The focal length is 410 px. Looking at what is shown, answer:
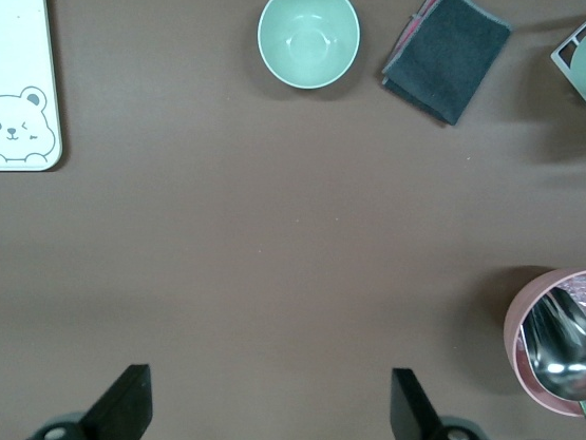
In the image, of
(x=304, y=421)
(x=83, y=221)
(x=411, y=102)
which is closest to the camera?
(x=411, y=102)

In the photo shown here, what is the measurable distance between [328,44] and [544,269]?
43.4cm

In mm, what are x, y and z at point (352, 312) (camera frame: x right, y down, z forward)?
(87, 136, 593)

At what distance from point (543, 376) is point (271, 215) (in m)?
0.42

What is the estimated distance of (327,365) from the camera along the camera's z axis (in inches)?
23.91

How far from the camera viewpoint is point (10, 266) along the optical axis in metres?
0.60

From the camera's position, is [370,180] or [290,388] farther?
[290,388]

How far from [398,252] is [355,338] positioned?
14.3 centimetres

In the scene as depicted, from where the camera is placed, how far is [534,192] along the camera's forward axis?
0.56m

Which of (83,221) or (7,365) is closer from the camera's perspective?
(83,221)

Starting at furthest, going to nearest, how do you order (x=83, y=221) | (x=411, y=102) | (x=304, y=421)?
(x=304, y=421), (x=83, y=221), (x=411, y=102)

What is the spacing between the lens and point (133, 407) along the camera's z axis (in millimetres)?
134

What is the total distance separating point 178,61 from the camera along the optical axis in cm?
54.7

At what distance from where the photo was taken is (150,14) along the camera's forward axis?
0.54 m

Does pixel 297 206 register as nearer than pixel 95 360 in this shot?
Yes

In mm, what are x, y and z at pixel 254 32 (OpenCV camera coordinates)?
(-49, -245, 538)

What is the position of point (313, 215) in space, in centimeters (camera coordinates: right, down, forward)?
(2.8, -0.6, 57.2)

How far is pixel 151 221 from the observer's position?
0.58 meters

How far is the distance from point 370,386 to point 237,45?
52.3 cm

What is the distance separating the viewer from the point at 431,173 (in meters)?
0.56

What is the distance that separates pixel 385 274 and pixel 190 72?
38.6 centimetres

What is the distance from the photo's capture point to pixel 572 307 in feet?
1.71

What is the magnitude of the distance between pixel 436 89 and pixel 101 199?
0.48m
